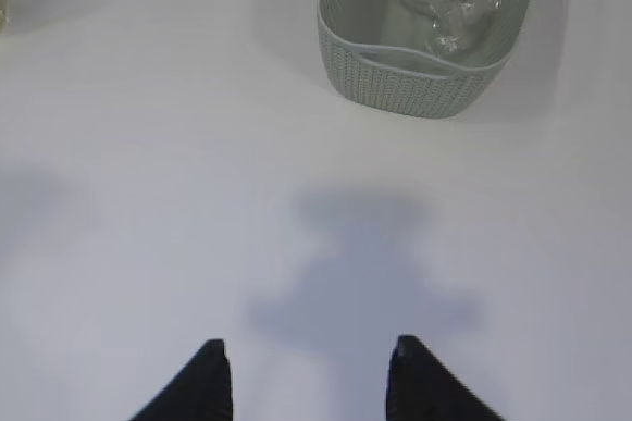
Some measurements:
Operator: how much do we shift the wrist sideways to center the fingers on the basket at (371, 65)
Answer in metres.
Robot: 0.052 to the right
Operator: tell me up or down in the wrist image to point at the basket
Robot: up
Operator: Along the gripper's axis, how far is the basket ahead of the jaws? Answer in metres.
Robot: 0.304
